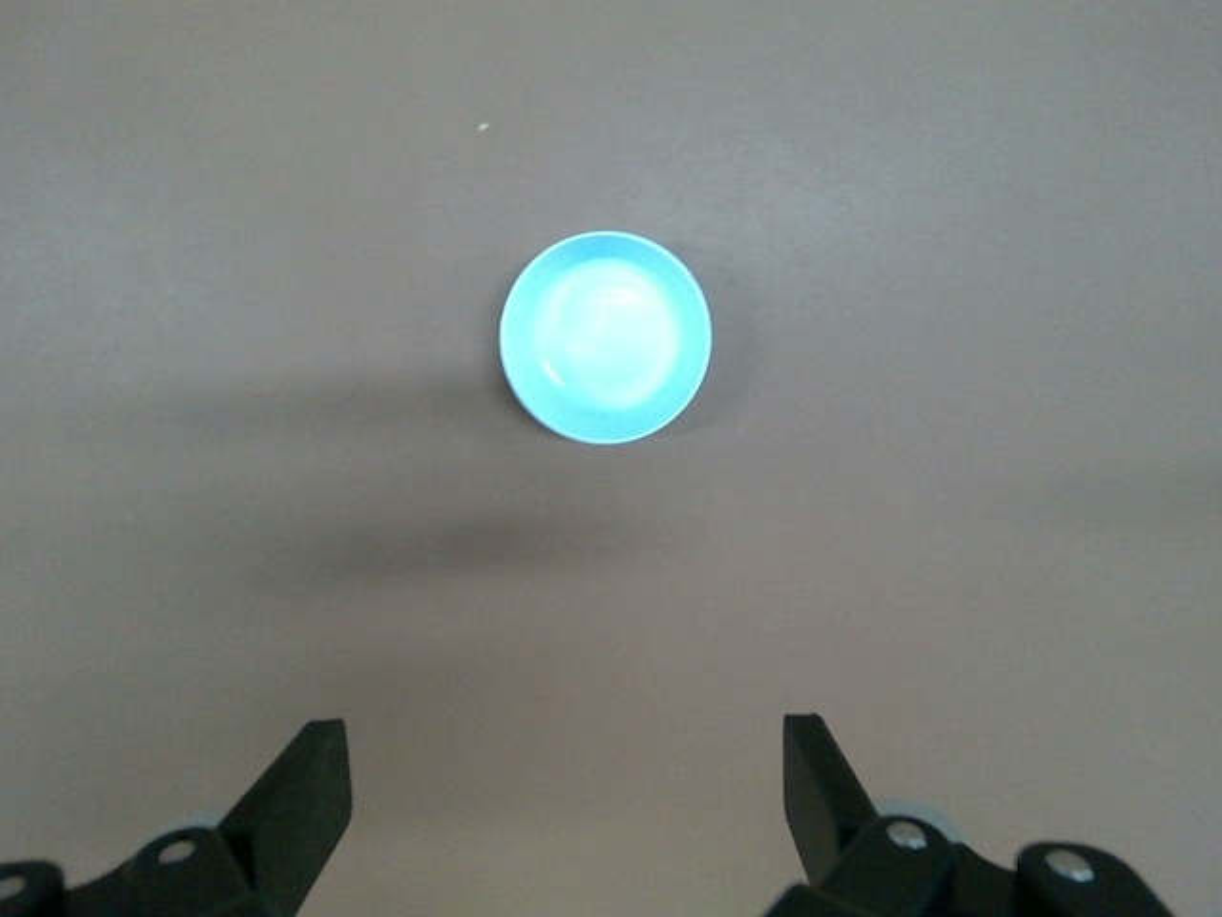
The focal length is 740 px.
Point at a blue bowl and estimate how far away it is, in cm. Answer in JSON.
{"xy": [606, 337], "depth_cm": 45.1}
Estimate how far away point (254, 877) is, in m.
0.11
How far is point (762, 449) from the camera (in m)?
0.47
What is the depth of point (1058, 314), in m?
0.45
